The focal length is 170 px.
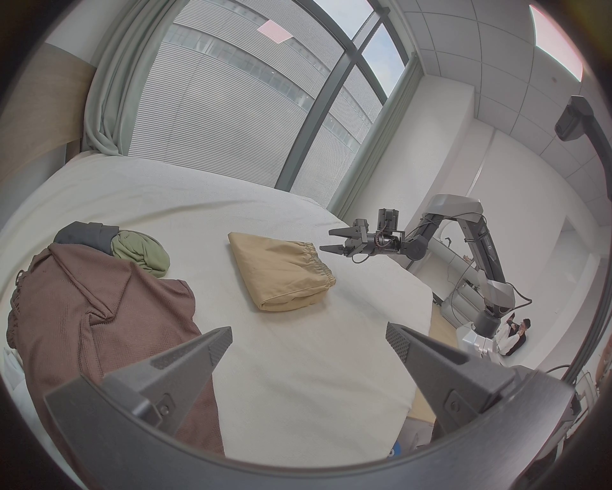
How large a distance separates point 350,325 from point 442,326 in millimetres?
2202

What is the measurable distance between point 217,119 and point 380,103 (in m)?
1.93

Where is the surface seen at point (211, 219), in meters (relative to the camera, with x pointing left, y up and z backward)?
(0.309, 0.084, -0.495)

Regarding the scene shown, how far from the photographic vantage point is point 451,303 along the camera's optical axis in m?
1.73

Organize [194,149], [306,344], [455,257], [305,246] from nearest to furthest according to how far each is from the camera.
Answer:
1. [306,344]
2. [305,246]
3. [194,149]
4. [455,257]

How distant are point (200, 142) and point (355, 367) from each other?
1433 mm

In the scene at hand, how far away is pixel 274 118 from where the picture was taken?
3.782 ft

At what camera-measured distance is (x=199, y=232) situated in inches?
16.10

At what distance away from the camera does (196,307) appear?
24.6 cm

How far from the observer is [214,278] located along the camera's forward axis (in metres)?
0.32

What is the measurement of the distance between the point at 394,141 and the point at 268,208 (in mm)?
2038

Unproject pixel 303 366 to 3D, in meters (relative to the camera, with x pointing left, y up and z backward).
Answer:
(0.004, -0.210, -0.247)

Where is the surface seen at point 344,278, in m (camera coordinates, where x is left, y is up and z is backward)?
(-0.139, -0.121, -0.577)

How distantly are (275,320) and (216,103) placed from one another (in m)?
1.34

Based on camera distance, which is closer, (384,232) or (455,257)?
(384,232)

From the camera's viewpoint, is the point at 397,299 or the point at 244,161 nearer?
the point at 397,299

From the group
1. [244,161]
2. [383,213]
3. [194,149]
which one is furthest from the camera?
[244,161]

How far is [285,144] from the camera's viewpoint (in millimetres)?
1377

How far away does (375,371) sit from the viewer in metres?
0.29

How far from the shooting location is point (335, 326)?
0.36 m

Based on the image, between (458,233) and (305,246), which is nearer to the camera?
(305,246)

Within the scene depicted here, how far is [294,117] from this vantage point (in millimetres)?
1243

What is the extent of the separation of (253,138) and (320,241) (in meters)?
1.06
